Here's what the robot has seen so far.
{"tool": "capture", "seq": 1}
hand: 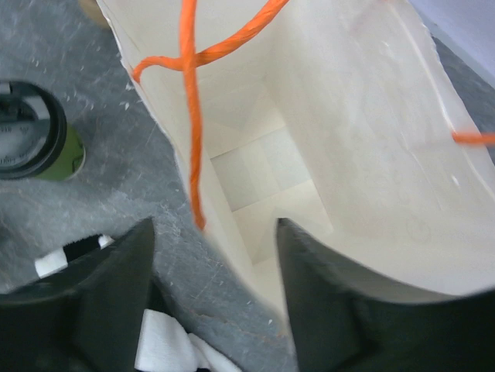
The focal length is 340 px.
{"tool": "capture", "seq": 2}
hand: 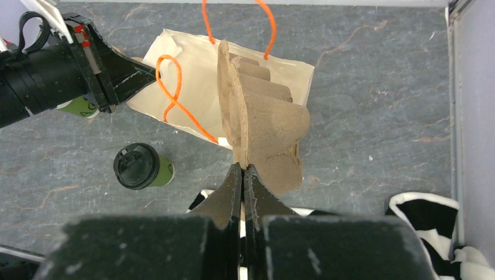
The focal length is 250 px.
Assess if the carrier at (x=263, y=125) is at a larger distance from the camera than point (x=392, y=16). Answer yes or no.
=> no
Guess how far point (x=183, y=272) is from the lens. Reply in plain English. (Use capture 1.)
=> Its depth is about 385 millimeters.
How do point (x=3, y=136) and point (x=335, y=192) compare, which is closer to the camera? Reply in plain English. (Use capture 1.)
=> That would be point (x=3, y=136).
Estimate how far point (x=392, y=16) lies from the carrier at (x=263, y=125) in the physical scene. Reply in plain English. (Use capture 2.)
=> It's about 627 millimeters.
